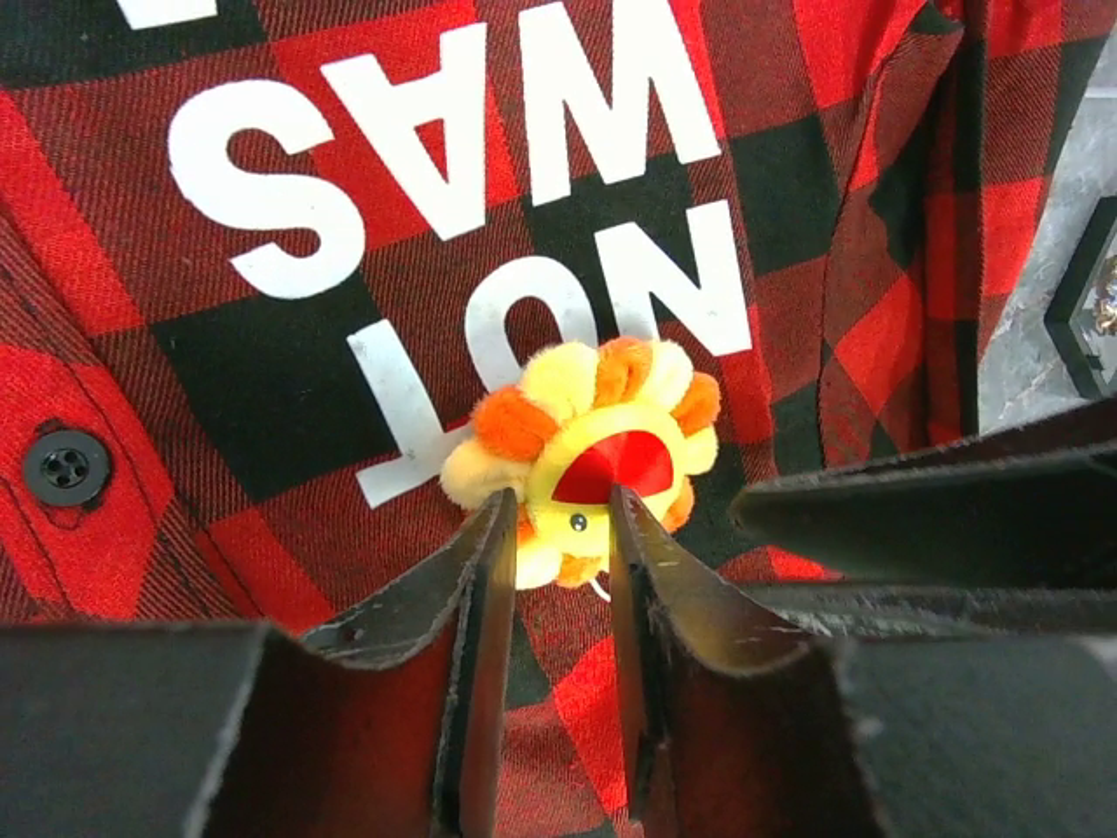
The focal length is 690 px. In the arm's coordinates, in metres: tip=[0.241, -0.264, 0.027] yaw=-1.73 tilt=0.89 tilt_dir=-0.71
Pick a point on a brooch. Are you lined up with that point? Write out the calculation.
Brooch: pixel (585, 458)
Going straight down, the gripper lands at: (560, 507)
Error right in the picture ≈ 0.002 m
Error up in the picture ≈ 0.011 m
Picture right, in the arm's axes = (cos(yaw), sin(yaw)) = (cos(-1.73), sin(-1.73)) = (-0.159, -0.987)
Picture up, in the arm's axes = (-sin(yaw), cos(yaw)) = (0.987, -0.159)
Move = error right × picture right + error up × picture up = 0.002 × (-0.159, -0.987) + 0.011 × (0.987, -0.159) = (0.011, -0.004) m
New position = tip + move = (0.241, -0.264) + (0.011, -0.004) = (0.252, -0.268) m
Distance to move = √(0.011² + (-0.004)²) = 0.012 m
Lined up (within 0.02 m)? 0.012 < 0.02, so yes
